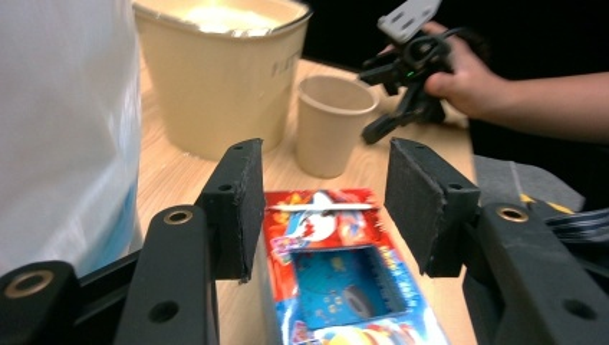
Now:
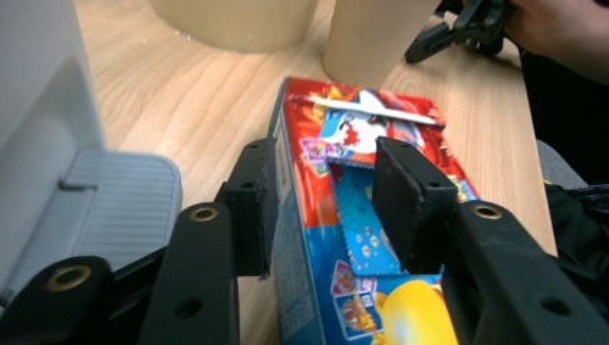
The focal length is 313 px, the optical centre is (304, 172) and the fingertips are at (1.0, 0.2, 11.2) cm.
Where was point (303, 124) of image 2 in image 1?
[274, 227]
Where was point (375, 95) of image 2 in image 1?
[326, 194]
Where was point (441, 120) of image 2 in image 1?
[376, 203]
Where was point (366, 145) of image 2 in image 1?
[320, 234]
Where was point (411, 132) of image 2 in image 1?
[354, 217]
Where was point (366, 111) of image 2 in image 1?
[318, 209]
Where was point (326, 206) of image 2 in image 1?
[289, 285]
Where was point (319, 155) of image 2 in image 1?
[285, 249]
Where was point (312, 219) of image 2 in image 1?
[279, 295]
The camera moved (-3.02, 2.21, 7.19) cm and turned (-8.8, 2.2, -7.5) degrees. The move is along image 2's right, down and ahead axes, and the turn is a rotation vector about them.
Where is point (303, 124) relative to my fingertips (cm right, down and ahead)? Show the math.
In image 1: (274, 227)
Lens distortion: small
Without the rotation = (274, 227) rotated by (8.8, -2.2, 7.5) degrees = (259, 174)
Shift in y = 174 - 124 = 50 px
Pixels from centre = 174 - 172 = 2 px
Depth = (focal length * move down - pixels from centre * move ahead) / shift = (313 * 2.21 - 2 * 7.19) / 50 = (691.73 - 14.38) / 50 = 677.35 / 50 = 13.5 cm
Right of the camera = (x - centre x) * depth / focal length = (303 - 304) * 13.5 / 313 = 0.0 cm
Down from the camera = (y - centre y) * depth / focal length = (124 - 172) * 13.5 / 313 = -2.1 cm
From the fingertips = (right, down, depth) - fingertips = (0.0, -2.1, 13.5) - (1.0, 0.2, 11.2) = (-1.0, -2.3, 2.3) cm
Would the fingertips close on that exact spot? no
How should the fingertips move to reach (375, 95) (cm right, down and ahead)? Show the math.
In image 1: (326, 194)
Lens distortion: small
Without the rotation = (326, 194) rotated by (8.8, -2.2, 7.5) degrees = (314, 148)
Shift in x = 314 - 375 = -61 px
Pixels from centre = 314 - 304 = 10 px
Depth = (focal length * move right - pixels from centre * move ahead) / shift = (313 * (-3.02) - 10 * 7.19) / (-61) = (-945.26 - 71.9) / (-61) = -1017.16 / (-61) = 16.7 cm
Right of the camera = (x - centre x) * depth / focal length = (375 - 304) * 16.7 / 313 = 3.8 cm
Down from the camera = (y - centre y) * depth / focal length = (95 - 172) * 16.7 / 313 = -4.1 cm
From the fingertips = (right, down, depth) - fingertips = (3.8, -4.1, 16.7) - (1.0, 0.2, 11.2) = (2.8, -4.3, 5.5) cm
Would the fingertips close on that exact spot? no
